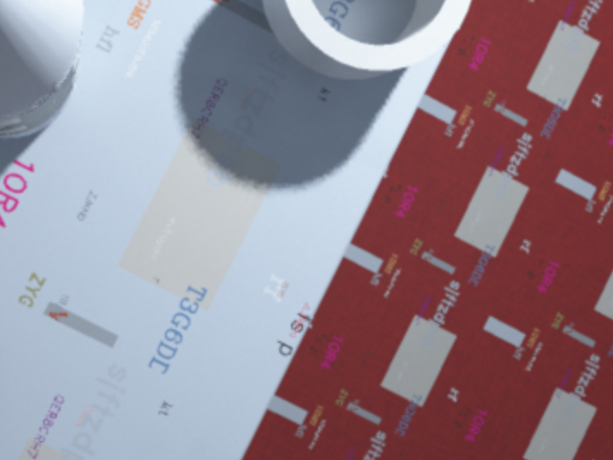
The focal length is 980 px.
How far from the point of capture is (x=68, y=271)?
51.2 centimetres

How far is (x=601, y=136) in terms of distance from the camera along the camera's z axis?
1.580 metres

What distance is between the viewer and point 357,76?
52.9cm

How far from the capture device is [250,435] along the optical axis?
1.776 ft
